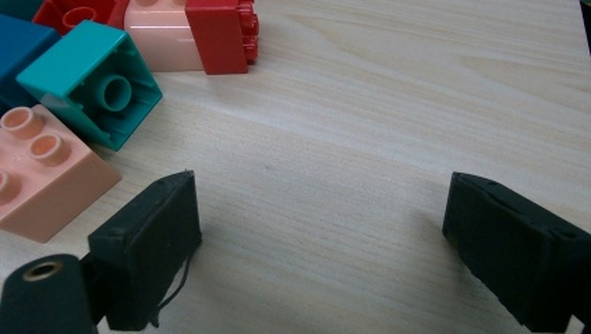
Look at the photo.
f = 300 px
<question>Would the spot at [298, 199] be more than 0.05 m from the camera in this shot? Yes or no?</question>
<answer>yes</answer>
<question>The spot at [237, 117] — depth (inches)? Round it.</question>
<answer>5 in</answer>
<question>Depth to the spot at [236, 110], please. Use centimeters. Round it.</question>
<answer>13 cm</answer>
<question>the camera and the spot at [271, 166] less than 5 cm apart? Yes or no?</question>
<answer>no</answer>
